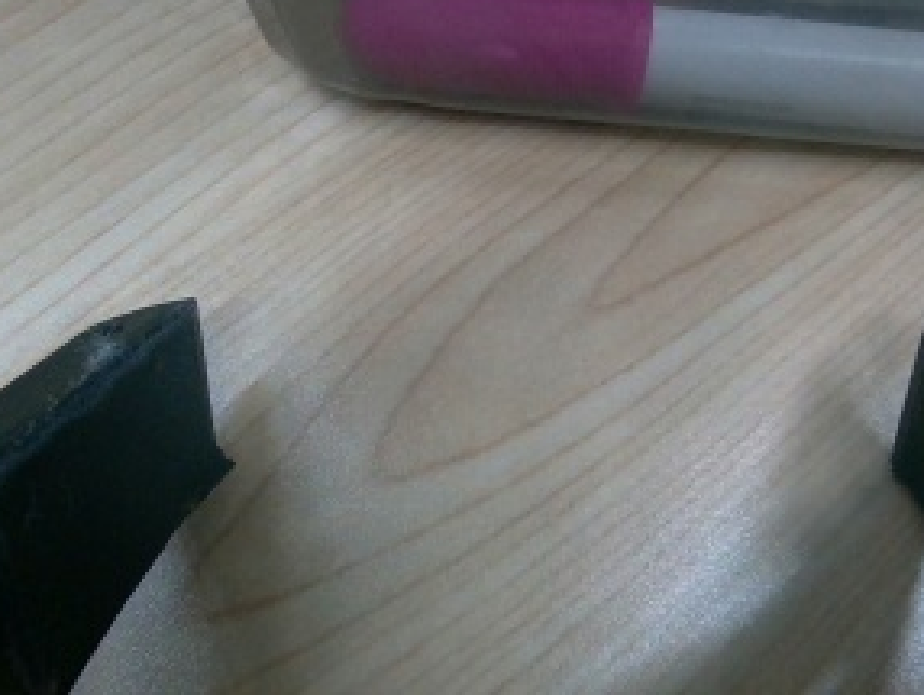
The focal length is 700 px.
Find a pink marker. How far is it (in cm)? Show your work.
Position in the image: (466, 40)
Edge pixels: (753, 128), (766, 16)
Size in pixels = sqrt((766 - 753)**2 + (128 - 16)**2) = 113 px
Physical size ~ 1.7 cm
Depth = focal length * physical size / size in pixels = 700 * 1.7 / 113 = 10.5 cm
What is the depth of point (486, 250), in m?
0.112
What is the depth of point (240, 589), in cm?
9.2
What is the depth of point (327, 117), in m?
0.122
